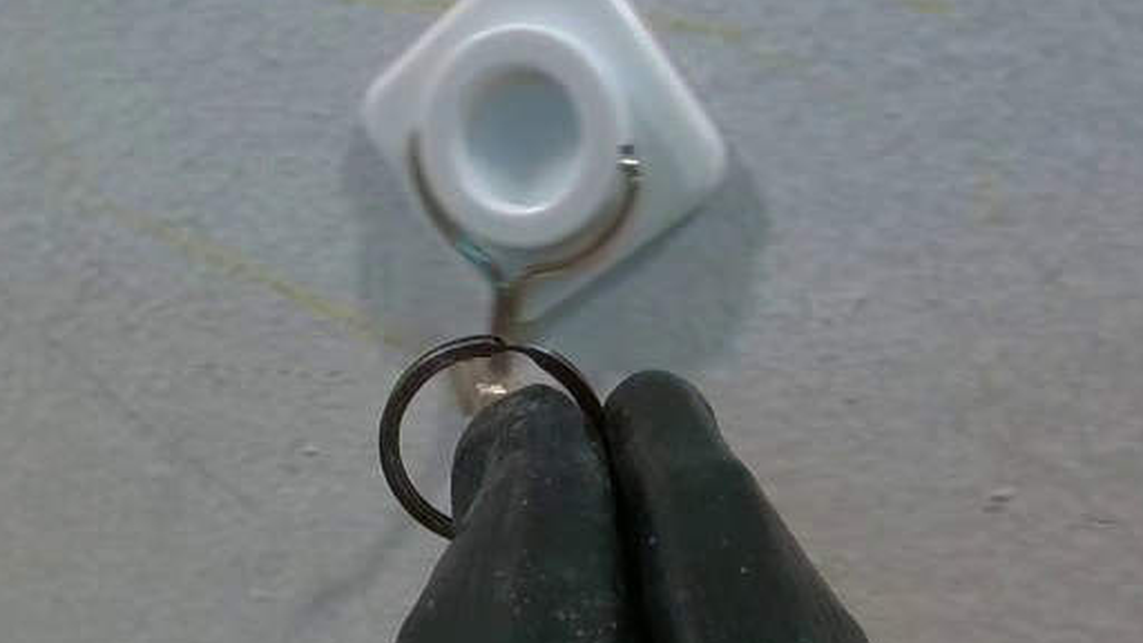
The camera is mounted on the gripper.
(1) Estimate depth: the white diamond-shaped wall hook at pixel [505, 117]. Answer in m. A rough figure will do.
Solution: Roughly 0.12 metres from the viewpoint.
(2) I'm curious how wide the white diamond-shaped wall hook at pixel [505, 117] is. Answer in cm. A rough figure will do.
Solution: I'd estimate 4 centimetres.
